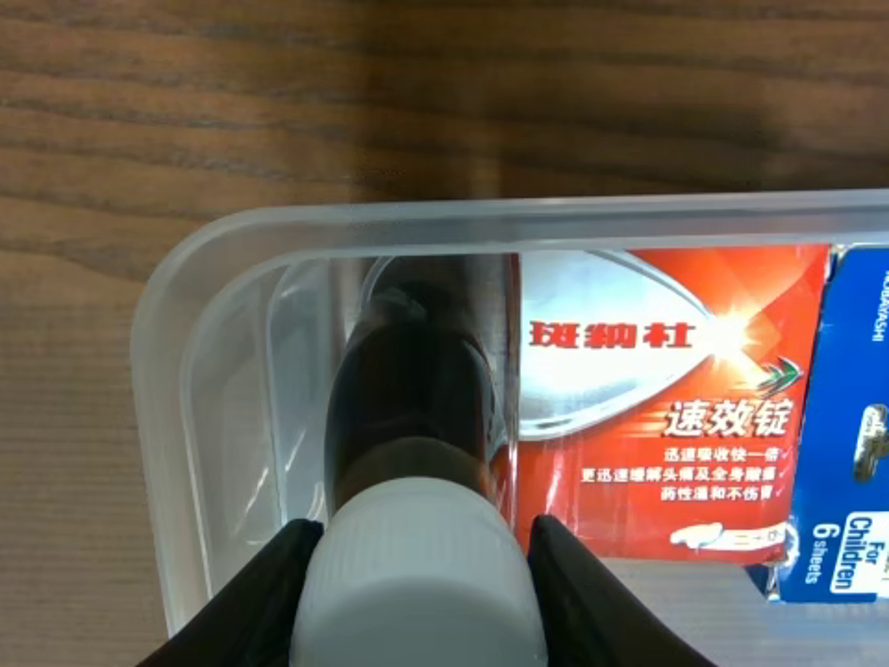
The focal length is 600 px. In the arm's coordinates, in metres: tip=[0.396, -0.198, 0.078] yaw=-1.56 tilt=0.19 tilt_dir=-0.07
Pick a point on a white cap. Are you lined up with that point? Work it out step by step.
White cap: at (419, 599)
Where the gripper would land: (401, 373)
Gap right in the image ≈ 0.002 m
Gap up in the image ≈ 0.010 m, ignoring height (the point only appears below the landing spot because of the viewpoint)
Image right, in the arm's axes = (cos(yaw), sin(yaw)) = (cos(-1.56), sin(-1.56)) = (0.011, -1.000)
Image up, in the arm's axes = (-sin(yaw), cos(yaw)) = (1.000, 0.011)
Move = gap right · image right + gap up · image up = 0.002 · (0.011, -1.000) + 0.010 · (1.000, 0.011) = (0.010, -0.002) m
Goal = tip + move = (0.396, -0.198) + (0.010, -0.002) = (0.406, -0.200) m
Length of the move = √(0.010² + (-0.002)²) = 0.010 m
Lined up (within 0.02 m)? 0.010 < 0.02, so yes
